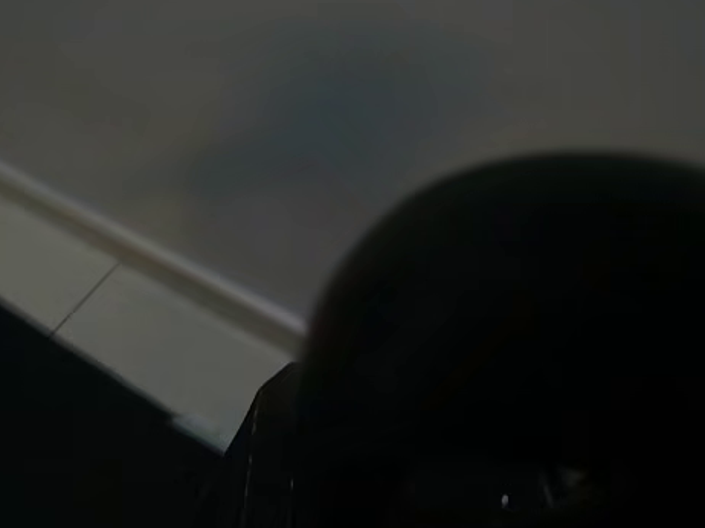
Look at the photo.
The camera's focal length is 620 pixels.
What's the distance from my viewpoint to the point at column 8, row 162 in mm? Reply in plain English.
About 986 mm.
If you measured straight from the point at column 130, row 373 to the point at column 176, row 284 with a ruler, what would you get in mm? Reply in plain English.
roughly 150 mm
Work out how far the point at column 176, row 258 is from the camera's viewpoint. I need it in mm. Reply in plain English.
896 mm, roughly.
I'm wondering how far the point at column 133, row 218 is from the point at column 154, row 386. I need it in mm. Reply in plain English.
246 mm
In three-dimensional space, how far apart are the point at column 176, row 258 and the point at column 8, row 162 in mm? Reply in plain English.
I'd say 352 mm.
